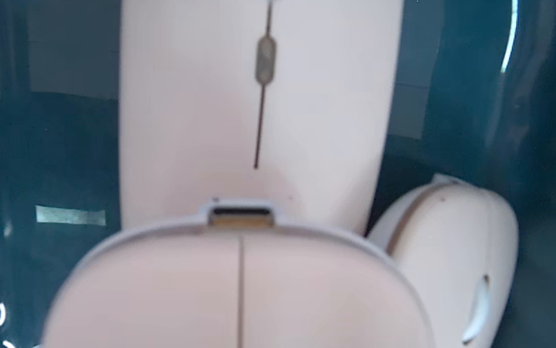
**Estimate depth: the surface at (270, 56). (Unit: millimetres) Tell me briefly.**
The surface at (270, 56) lies at roughly 89 mm from the camera.

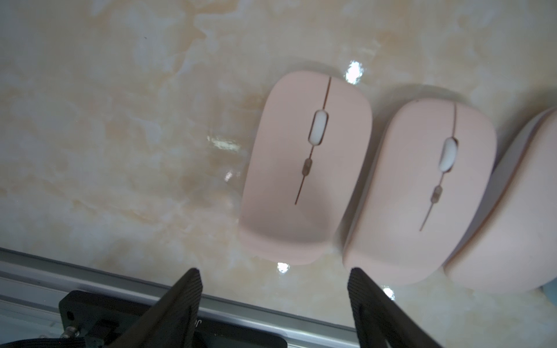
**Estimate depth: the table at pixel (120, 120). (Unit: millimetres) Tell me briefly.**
The table at pixel (120, 120) lies at roughly 120 mm from the camera.

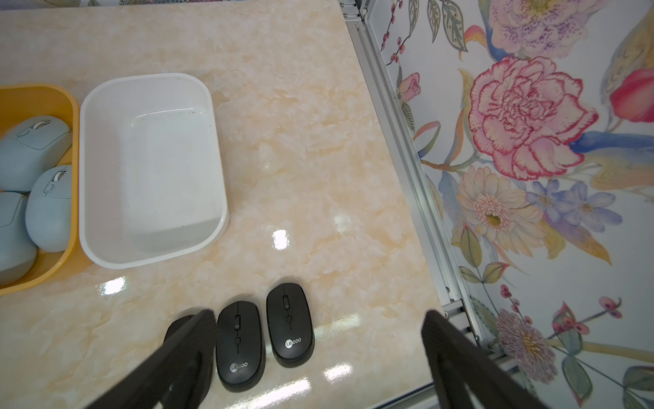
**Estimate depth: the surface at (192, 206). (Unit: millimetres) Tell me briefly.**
The surface at (192, 206) lies at roughly 350 mm from the camera.

